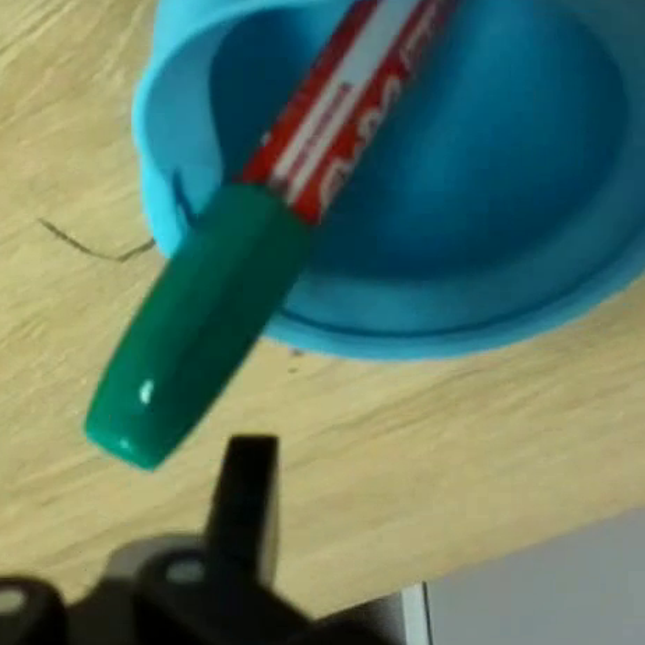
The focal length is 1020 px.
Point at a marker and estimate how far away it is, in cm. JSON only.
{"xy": [229, 274], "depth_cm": 16.5}
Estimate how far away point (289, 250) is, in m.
0.170
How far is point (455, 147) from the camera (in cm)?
20.6
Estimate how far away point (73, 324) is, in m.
0.309
